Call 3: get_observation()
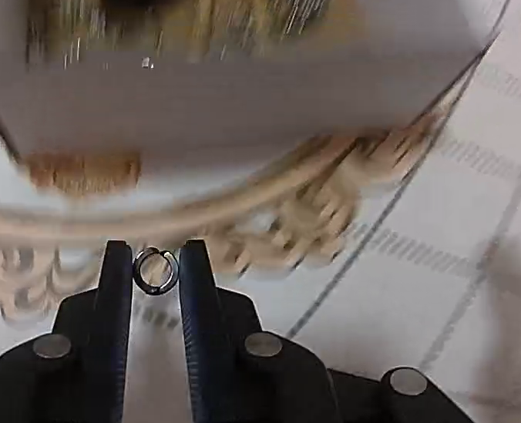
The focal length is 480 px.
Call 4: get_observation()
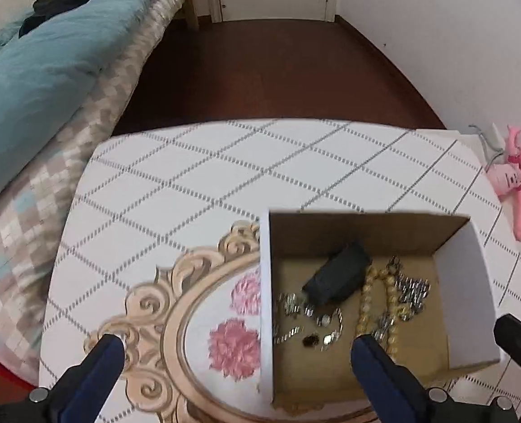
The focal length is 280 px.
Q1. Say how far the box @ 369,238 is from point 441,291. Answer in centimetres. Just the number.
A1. 9.9

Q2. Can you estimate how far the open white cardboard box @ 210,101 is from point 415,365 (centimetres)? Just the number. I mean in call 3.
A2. 13.5

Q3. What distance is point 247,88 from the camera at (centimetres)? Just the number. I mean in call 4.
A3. 114.5

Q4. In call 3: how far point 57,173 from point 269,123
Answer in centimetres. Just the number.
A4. 8.4

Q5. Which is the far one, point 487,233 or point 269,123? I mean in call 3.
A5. point 487,233

